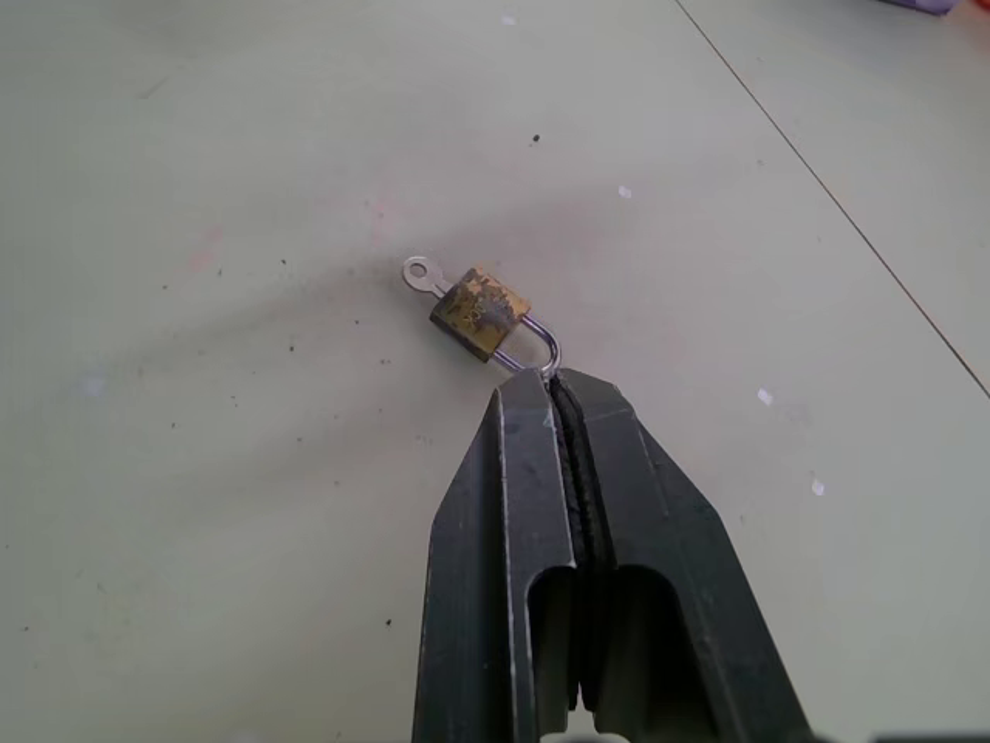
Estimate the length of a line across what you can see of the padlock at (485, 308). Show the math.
Actual size ≈ 2.1 cm
Edge pixels: (461, 344), (502, 285)
Apparent size = √((502 − 461)² + (344 − 285)²) = 72 px
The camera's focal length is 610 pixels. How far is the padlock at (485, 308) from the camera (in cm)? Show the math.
Distance from the camera = focal length × actual size / apparent size = 610 × 2.1 / 72 = 17.8 cm
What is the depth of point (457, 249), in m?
0.185
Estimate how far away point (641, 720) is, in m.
0.063
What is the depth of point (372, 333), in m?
0.167
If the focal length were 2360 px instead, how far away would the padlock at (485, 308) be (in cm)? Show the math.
Distance from the camera = focal length × actual size / apparent size = 2360 × 2.1 / 72 = 68.8 cm
